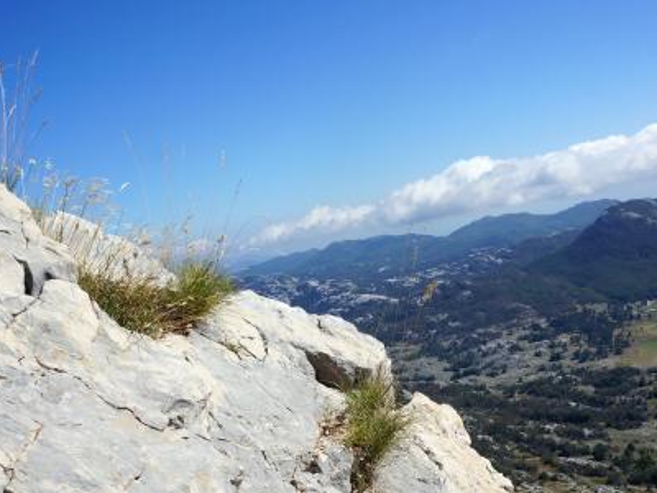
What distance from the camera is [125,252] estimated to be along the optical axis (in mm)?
9911

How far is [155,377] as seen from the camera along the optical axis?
7065 millimetres

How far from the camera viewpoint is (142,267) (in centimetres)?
986

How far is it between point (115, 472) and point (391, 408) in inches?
228

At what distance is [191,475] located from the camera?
5.87 metres

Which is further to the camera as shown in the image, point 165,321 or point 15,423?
point 165,321

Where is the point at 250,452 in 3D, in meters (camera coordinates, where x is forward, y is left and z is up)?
(7.54, 0.93, -2.45)

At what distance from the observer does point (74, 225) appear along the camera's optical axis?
31.8 feet

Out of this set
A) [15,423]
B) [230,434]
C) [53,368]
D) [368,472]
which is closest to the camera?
[15,423]

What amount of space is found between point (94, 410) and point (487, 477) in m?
8.79

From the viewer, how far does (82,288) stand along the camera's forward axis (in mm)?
7988

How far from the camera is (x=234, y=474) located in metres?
6.42

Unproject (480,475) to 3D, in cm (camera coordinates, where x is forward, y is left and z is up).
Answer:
(1200, -292, -440)

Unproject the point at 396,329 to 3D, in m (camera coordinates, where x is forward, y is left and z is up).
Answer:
(13.54, -1.47, -1.79)

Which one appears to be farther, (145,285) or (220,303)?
(220,303)

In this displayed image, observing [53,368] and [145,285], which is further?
[145,285]

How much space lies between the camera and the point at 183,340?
28.7 feet

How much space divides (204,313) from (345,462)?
3.01 metres

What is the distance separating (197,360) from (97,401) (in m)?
2.37

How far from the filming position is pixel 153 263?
9.78 meters

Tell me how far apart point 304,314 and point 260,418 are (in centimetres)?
478

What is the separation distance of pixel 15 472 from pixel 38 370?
134 centimetres

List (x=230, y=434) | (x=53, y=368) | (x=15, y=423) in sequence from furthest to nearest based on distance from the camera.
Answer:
(x=230, y=434)
(x=53, y=368)
(x=15, y=423)
